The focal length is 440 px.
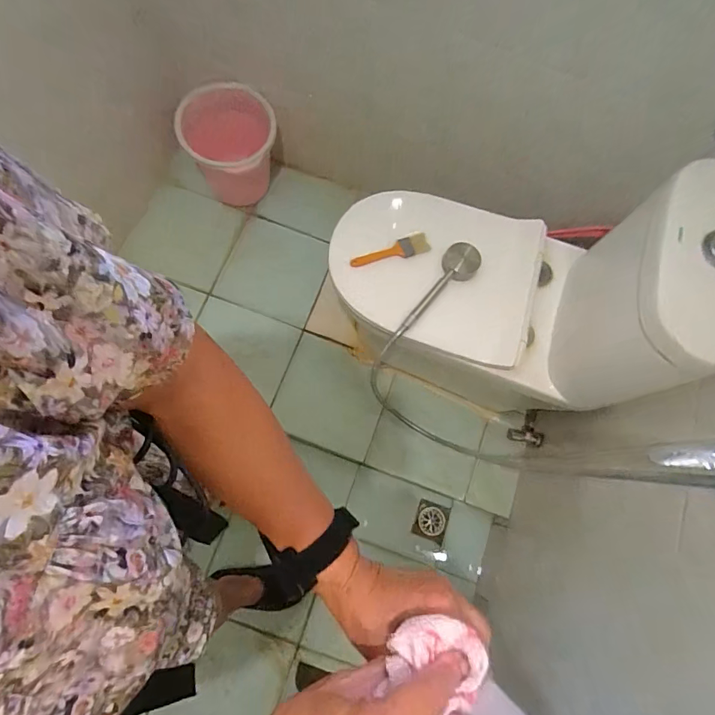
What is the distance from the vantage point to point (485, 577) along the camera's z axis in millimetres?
1230

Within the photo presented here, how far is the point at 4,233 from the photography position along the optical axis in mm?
163

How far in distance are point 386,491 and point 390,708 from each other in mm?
1153

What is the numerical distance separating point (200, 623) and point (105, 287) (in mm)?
645

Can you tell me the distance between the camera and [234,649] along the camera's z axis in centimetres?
114.2

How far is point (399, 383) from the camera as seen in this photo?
1284mm

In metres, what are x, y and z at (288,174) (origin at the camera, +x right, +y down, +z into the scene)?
(-0.238, -0.633, 1.538)

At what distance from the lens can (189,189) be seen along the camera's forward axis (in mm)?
1339

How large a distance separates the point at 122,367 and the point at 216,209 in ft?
4.187

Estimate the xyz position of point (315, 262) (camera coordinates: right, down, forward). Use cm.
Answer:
(-12.9, -29.1, 135.7)

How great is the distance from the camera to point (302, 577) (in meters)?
1.157

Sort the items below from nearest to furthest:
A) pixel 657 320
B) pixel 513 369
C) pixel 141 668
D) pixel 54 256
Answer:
pixel 54 256 → pixel 141 668 → pixel 657 320 → pixel 513 369

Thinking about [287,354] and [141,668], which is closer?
[141,668]

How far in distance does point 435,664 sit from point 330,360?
3.398ft

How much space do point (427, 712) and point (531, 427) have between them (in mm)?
1090

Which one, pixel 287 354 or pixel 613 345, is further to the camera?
pixel 287 354

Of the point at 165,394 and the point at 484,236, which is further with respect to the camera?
the point at 484,236

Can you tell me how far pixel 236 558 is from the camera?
1201mm

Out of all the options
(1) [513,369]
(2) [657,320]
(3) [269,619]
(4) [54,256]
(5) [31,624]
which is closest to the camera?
(4) [54,256]

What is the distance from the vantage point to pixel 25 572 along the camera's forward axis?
197 mm

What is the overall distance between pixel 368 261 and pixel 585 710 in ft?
2.881

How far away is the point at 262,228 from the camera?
4.553ft

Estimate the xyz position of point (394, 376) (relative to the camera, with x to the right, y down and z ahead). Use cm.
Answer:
(10.8, 5.6, 127.7)
